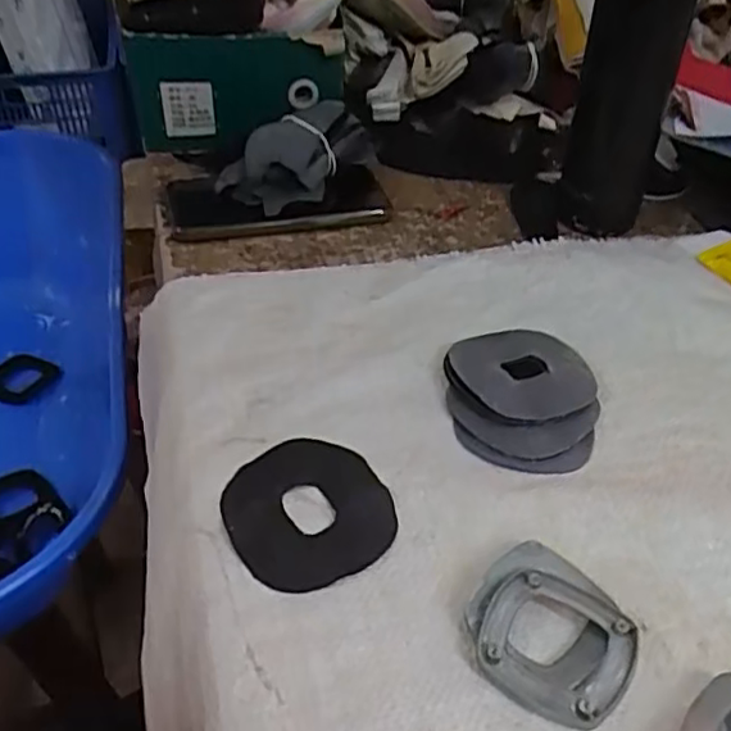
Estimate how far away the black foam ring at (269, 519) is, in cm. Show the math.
Opposite edges: (220, 512), (397, 514)
True size ≈ 8.6 cm
Size in the image = √((397 − 220)² + (514 − 512)²) = 177 px
Focal length ≈ 740 px
Depth = focal length × true size ÷ size in the image = 740 × 8.6 ÷ 177 = 36.0 cm
